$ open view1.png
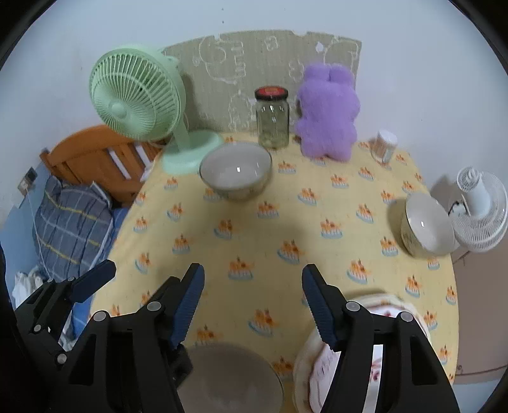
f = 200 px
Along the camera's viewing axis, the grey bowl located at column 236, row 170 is 37 centimeters out.
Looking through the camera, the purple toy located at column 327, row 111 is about 33 centimeters away.
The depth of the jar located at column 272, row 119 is 37 centimeters.
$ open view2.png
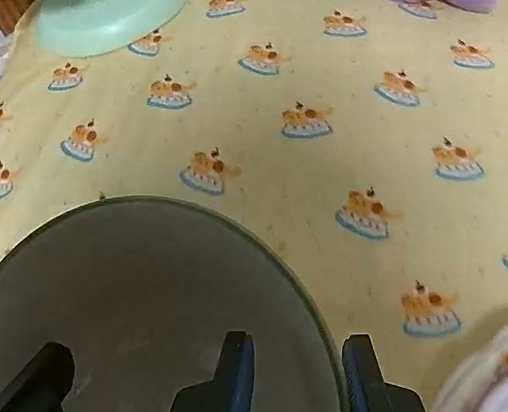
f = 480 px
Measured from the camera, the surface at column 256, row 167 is 33 centimeters away.
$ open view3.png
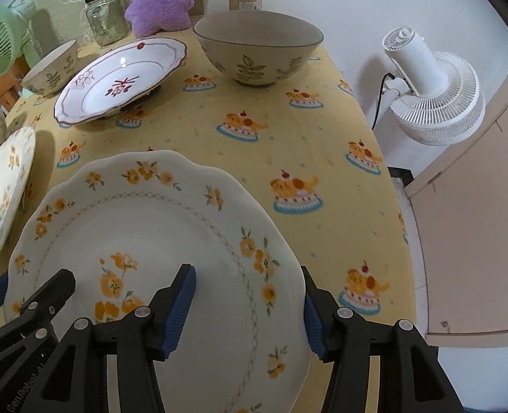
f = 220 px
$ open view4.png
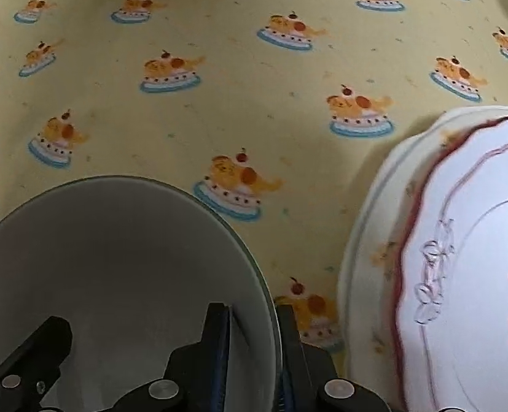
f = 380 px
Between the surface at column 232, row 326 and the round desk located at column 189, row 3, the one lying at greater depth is the round desk located at column 189, row 3.
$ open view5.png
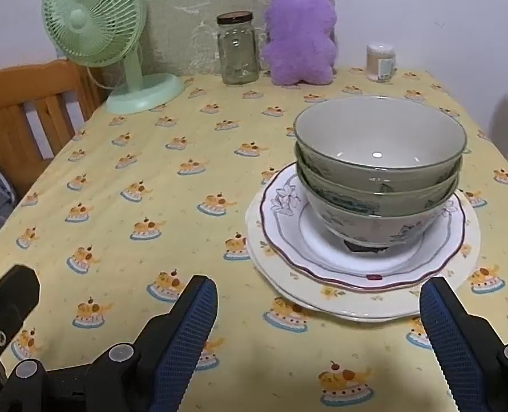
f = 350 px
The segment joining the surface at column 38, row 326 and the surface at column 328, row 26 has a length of 64 centimeters.
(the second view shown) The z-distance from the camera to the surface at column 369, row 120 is 34 centimeters.
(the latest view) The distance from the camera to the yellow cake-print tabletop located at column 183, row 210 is 39 centimeters.
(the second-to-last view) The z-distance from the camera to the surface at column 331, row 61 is 22 centimeters.
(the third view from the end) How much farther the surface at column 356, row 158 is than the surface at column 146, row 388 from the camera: 14 centimeters.
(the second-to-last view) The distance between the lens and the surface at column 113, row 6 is 25 centimeters.
